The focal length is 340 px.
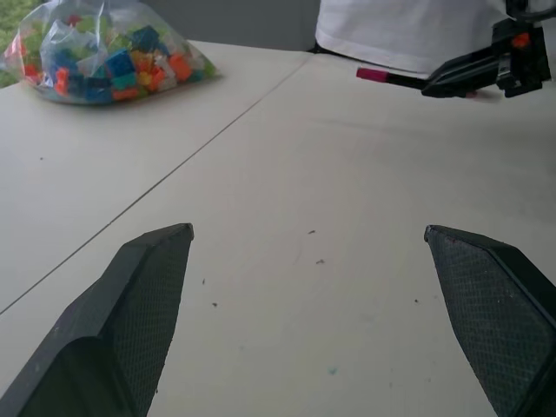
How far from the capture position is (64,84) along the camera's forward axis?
0.38 meters

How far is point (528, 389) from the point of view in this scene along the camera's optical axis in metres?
0.06

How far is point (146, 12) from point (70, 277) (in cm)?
40.0

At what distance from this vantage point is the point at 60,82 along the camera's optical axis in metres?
0.38

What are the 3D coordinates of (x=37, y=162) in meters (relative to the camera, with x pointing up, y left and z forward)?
(0.044, 0.228, 0.322)

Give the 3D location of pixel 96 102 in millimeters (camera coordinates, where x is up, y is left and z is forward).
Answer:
(125, 210, 394)

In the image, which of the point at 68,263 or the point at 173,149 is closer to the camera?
the point at 68,263

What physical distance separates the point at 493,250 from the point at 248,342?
139 mm

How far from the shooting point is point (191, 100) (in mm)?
425

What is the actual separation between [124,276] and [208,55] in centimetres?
56.7

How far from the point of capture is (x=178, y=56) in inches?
16.50

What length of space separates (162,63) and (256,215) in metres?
0.26

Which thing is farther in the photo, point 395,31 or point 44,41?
point 395,31

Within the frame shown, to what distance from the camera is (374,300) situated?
0.20m

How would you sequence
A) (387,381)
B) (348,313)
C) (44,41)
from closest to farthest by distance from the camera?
1. (387,381)
2. (348,313)
3. (44,41)

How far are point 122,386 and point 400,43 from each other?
0.60m

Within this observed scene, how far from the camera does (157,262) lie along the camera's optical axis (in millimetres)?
77

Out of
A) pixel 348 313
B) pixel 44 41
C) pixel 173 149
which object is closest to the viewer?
pixel 348 313

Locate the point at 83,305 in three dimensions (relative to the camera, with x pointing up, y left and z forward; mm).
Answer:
(-18, 36, 63)

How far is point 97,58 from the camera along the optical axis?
37.0 centimetres

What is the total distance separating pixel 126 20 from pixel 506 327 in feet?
1.64

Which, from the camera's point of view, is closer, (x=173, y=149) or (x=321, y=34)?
(x=173, y=149)

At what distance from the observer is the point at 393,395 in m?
0.16
